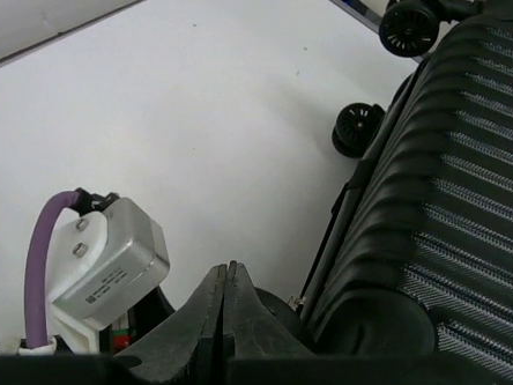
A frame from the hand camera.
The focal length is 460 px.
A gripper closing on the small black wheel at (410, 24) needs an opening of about 5.0 centimetres.
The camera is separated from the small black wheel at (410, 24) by 39.4 centimetres.
